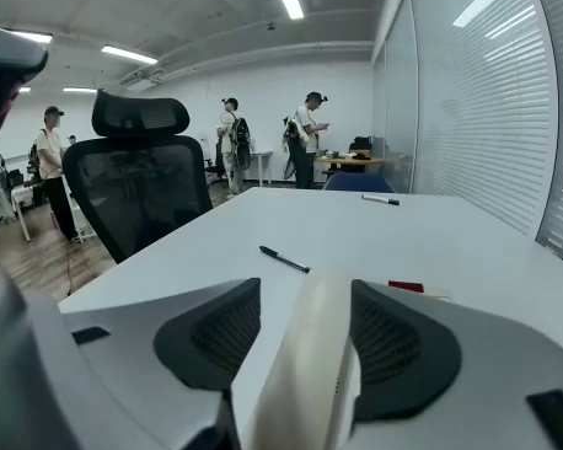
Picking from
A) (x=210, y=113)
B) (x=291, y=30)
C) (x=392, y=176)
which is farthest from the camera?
(x=210, y=113)

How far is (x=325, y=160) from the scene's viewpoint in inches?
88.13

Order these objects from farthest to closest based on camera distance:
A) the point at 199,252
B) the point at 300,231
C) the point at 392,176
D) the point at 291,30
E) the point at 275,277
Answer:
the point at 291,30 > the point at 392,176 > the point at 300,231 > the point at 199,252 > the point at 275,277

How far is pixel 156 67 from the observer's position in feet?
10.836

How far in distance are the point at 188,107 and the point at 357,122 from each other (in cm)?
422.6

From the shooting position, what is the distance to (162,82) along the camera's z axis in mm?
3938

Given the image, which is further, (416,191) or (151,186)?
(416,191)

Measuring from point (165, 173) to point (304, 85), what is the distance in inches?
146.80

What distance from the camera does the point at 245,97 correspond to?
355.9 cm

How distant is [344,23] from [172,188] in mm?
4082

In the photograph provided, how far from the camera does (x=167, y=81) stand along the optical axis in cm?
387.7

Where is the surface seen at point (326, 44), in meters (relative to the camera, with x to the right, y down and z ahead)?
(0.685, -3.043, 2.191)

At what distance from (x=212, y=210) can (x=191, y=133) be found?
492.5 centimetres

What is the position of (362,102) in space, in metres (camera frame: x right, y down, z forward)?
(1.542, -2.361, 2.887)

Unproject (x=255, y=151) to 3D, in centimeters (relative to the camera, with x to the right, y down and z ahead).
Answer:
(-61.4, -159.9, 389.3)

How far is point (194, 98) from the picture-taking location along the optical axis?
3900mm

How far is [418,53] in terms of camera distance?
2.494ft

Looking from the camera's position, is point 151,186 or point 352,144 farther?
point 352,144

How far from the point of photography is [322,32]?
7.683 feet

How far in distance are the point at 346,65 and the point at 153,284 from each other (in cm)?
420.6

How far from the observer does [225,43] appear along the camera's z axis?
2791 millimetres

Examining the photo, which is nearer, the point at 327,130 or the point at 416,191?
the point at 416,191

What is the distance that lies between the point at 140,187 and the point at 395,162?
6.887ft
